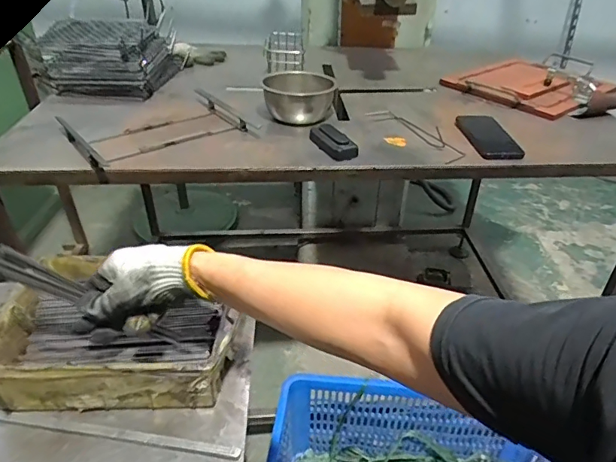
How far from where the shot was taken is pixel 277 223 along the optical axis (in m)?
2.055

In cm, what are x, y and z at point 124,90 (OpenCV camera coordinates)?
(-37.5, -28.8, 98.8)

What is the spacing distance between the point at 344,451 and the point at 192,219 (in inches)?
42.76

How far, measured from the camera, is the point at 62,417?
50.3 cm

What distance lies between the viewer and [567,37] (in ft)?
7.462

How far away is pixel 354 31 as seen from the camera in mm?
1355

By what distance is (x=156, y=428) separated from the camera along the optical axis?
1.622 feet

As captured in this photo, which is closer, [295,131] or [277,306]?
[277,306]

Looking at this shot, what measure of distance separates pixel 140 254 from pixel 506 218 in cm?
186.6

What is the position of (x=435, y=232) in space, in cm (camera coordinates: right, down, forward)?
(49.1, 0.4, 176.3)

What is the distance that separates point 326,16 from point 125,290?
1.162 m

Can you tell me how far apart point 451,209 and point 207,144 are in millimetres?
1466

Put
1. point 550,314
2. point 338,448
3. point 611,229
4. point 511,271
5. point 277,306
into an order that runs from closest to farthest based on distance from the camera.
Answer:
1. point 550,314
2. point 277,306
3. point 338,448
4. point 511,271
5. point 611,229

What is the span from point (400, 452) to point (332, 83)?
863mm

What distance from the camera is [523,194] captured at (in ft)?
6.813

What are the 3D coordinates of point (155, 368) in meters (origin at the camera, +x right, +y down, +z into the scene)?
(-0.149, 0.134, 0.469)

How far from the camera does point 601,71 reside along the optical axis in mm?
2232

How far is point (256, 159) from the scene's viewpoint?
78.5cm

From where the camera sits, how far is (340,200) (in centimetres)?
169.9

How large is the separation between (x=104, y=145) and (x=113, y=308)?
1.460 ft

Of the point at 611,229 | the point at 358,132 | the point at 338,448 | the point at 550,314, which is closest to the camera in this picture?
the point at 550,314

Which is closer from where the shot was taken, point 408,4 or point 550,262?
point 408,4

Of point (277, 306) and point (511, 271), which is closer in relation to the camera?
point (277, 306)
